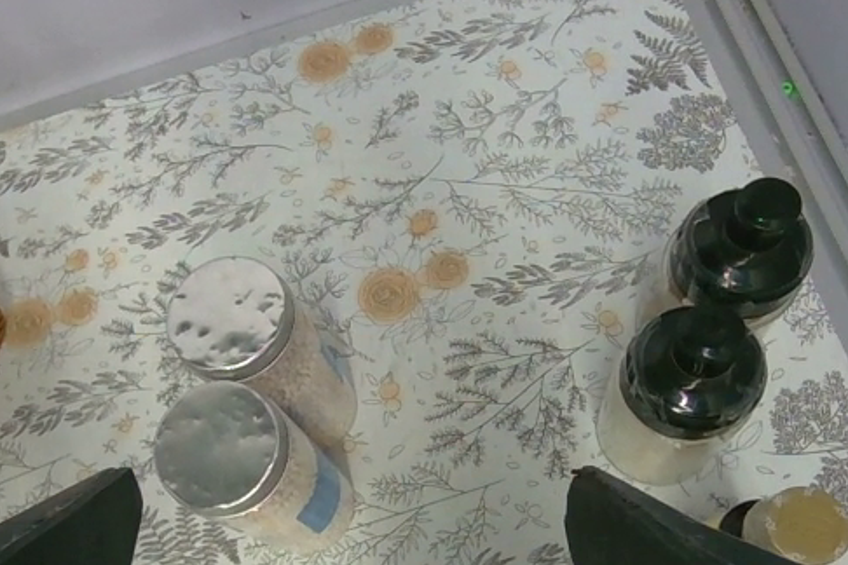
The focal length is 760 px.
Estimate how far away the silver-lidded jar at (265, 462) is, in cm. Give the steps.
True size ~ 5.3 cm
Edges: (211, 516), (299, 429)
Size in pixels = sqrt((299 - 211)**2 + (516 - 429)**2) = 124 px
Distance from the camera = focal length * true size / size in pixels = 760 * 5.3 / 124 = 32.5 cm
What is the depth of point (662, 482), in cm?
40.8
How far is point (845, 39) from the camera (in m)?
0.479
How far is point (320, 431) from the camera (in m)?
0.429
